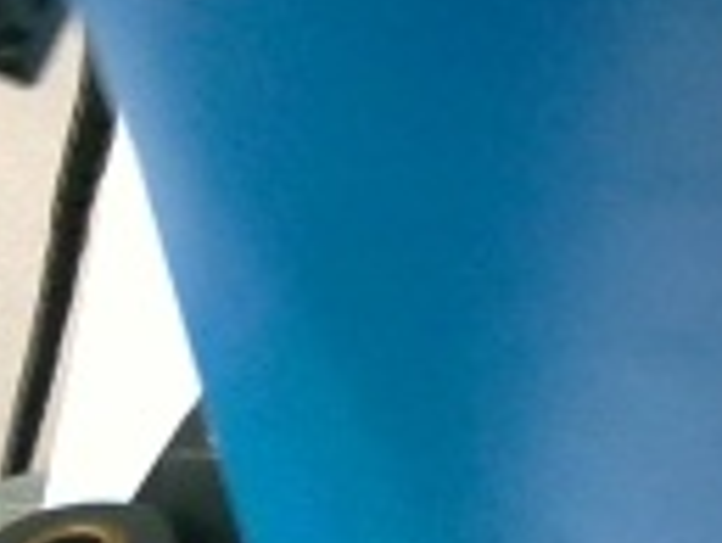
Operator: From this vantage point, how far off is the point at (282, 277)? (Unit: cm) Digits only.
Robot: 5.1
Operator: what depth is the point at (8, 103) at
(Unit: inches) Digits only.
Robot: 55.2
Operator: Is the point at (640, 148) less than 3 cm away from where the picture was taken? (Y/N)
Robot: N
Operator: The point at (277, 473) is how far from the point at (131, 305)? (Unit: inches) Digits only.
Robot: 7.9
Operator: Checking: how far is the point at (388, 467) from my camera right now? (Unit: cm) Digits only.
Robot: 5.6
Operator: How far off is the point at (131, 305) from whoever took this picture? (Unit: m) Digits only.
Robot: 0.258
